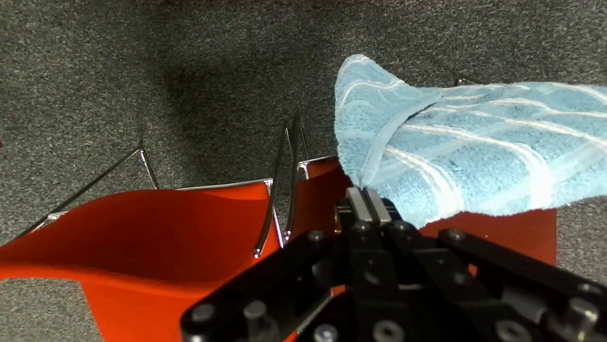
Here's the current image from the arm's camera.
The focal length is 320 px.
Input: What is the distance between the camera and pixel (418,31)?
Output: 90.5 cm
Input: Pixel (109,108) — depth?
Output: 99.8 cm
Input: What's the camera depth reading for pixel (45,80)?
Output: 97.3 cm
Input: What's the depth of pixel (86,312) in this frame?
Output: 128.4 cm
Input: Pixel (101,220) vs pixel (145,169), which is nearer the lens?
Output: Pixel (101,220)
